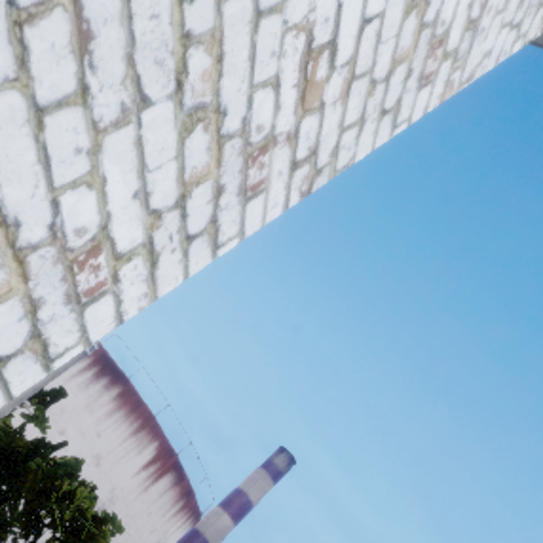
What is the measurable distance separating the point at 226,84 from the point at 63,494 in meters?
23.4

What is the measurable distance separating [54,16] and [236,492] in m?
85.0

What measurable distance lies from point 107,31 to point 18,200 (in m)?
0.81

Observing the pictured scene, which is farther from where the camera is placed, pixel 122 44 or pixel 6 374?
pixel 6 374

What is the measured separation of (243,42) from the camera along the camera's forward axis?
3018mm

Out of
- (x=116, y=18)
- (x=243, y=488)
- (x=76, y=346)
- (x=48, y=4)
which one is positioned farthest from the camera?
(x=243, y=488)

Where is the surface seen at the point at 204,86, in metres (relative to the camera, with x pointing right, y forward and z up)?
(-0.35, 2.97, 0.94)

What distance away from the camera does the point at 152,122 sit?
9.32 feet

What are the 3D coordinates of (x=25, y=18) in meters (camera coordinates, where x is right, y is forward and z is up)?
(-0.89, 2.03, 0.92)

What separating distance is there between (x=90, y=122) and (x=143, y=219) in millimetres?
774

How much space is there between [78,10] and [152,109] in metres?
0.67

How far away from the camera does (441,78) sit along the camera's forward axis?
520 cm

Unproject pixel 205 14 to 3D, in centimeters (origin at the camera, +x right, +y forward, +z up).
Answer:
(-31, 270, 120)

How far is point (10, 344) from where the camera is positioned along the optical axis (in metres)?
2.97

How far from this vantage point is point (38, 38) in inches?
83.3

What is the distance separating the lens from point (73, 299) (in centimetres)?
314

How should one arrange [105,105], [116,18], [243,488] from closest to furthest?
[116,18] < [105,105] < [243,488]

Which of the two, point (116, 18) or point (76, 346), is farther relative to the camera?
point (76, 346)

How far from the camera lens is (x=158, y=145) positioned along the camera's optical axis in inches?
117

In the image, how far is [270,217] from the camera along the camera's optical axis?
14.1ft

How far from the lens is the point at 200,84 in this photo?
9.66 feet

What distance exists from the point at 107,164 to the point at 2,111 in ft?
2.14
